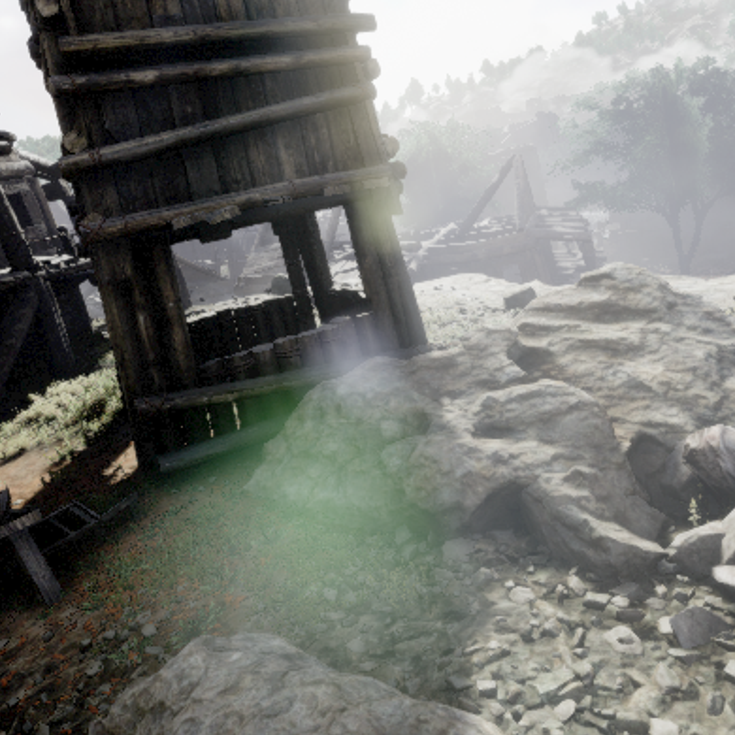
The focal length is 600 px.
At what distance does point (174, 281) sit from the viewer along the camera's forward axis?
6803 mm

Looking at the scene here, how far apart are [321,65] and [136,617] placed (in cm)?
599

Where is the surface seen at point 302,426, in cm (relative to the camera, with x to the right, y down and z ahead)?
(-66, 57, 635)

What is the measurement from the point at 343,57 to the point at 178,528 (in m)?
5.56

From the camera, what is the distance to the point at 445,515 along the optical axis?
194 inches

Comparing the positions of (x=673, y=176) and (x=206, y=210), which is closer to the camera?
(x=206, y=210)

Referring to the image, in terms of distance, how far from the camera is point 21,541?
18.1 ft

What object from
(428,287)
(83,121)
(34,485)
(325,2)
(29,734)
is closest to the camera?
(29,734)

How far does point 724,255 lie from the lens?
40023mm

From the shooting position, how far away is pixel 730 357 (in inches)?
209

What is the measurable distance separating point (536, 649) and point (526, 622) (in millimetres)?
214

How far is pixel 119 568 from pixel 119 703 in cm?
242

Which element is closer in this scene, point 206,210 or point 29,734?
point 29,734

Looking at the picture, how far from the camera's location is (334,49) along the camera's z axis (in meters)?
6.88

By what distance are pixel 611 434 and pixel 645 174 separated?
3430cm

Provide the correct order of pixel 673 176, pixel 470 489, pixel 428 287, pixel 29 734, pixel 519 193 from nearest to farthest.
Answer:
1. pixel 29 734
2. pixel 470 489
3. pixel 428 287
4. pixel 519 193
5. pixel 673 176

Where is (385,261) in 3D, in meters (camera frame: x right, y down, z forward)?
(0.24, -1.45, 7.94)

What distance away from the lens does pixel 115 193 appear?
20.7 feet

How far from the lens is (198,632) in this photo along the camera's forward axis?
4.55m

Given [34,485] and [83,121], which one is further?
[34,485]

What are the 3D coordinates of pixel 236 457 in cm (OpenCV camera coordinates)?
(-152, 99, 728)

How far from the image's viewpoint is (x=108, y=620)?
16.1 feet

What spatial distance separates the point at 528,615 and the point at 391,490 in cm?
156
